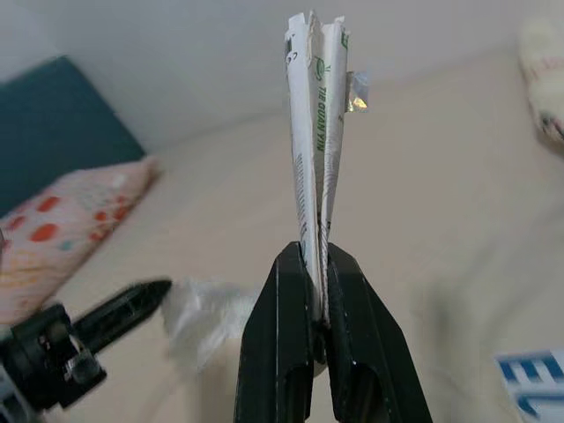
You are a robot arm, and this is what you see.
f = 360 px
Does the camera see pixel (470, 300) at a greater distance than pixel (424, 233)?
no

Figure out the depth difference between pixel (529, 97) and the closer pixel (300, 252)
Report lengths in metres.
roughly 0.478 m

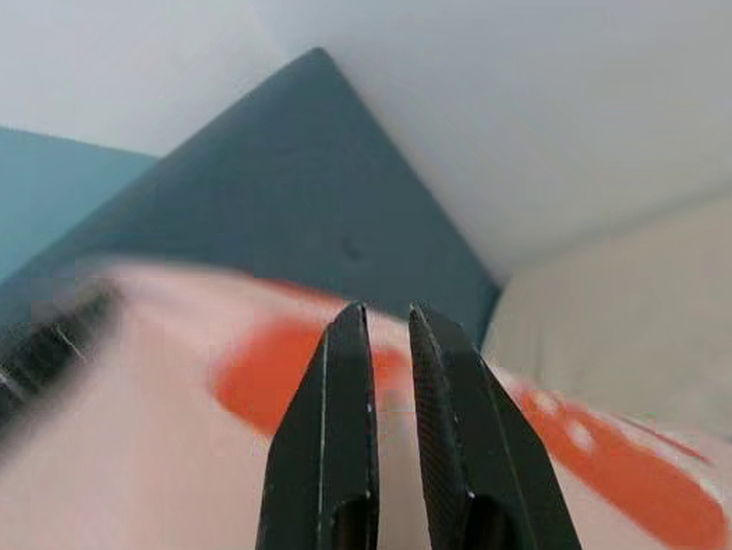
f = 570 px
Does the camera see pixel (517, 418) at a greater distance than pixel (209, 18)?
no

